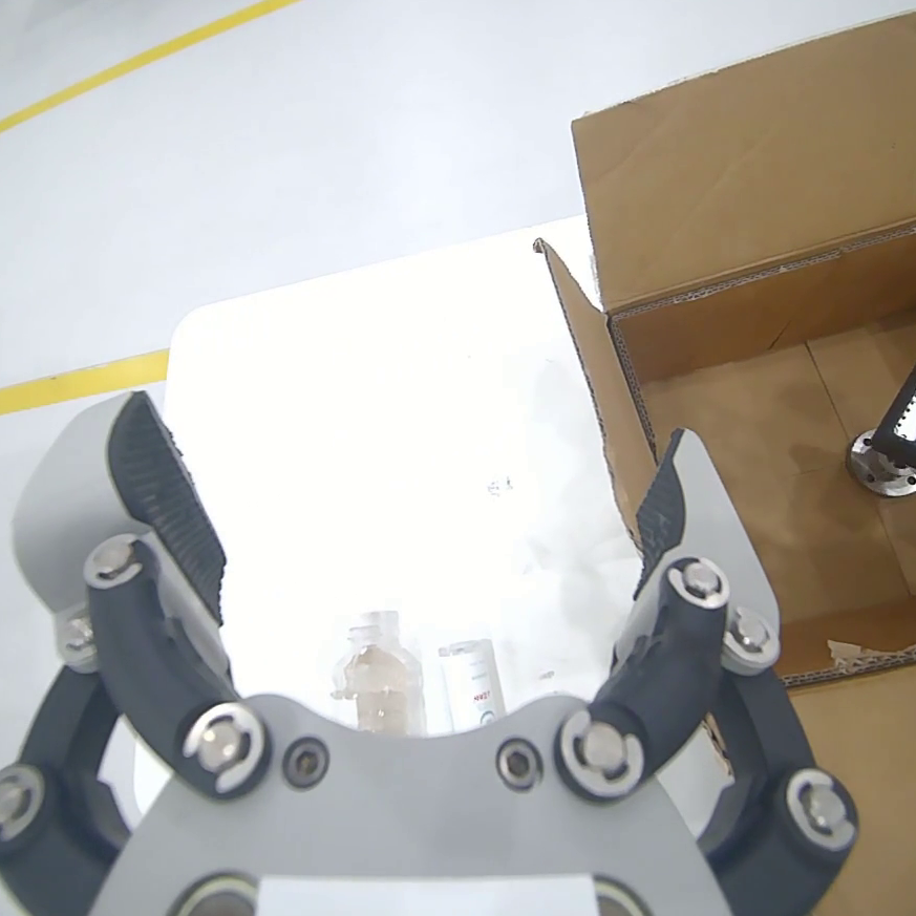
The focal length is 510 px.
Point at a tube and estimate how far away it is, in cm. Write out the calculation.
Pixel: (472, 680)
Edges: (444, 689), (498, 679)
Apparent span = sqrt((498 - 444)**2 + (689 - 679)**2) = 55 px
Real span ~ 4.7 cm
Distance from the camera = focal length * real span / apparent span = 510 * 4.7 / 55 = 43.6 cm
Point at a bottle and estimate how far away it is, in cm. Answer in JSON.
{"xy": [383, 674], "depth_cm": 46.3}
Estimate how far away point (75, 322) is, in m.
1.61
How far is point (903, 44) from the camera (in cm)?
23.7
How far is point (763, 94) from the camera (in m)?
0.26
